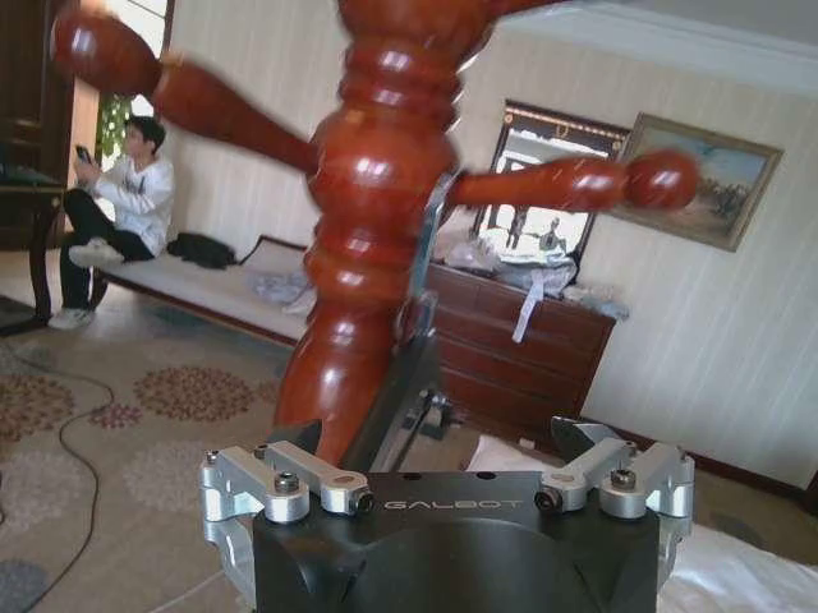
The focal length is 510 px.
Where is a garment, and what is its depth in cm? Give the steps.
Position in the image: (141, 197)
Opposite edges: (120, 228), (168, 161)
Size in the image = sqrt((168 - 120)^2 + (228 - 161)^2) = 82 px
Actual size: about 51.0 cm
Depth = focal length * actual size / size in the image = 510 * 51.0 / 82 = 317.2 cm
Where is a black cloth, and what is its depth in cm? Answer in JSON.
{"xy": [90, 222], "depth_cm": 291.1}
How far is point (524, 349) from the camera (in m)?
2.928
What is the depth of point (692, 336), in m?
3.179
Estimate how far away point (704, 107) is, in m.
2.895
